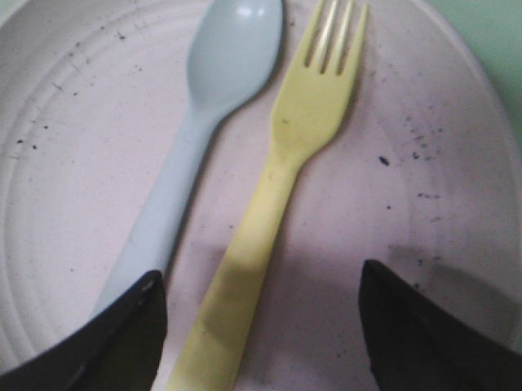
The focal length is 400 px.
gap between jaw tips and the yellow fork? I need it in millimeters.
about 72 mm
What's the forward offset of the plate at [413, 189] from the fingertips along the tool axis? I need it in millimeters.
about 31 mm
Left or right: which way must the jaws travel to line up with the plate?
right
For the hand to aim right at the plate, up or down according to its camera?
up
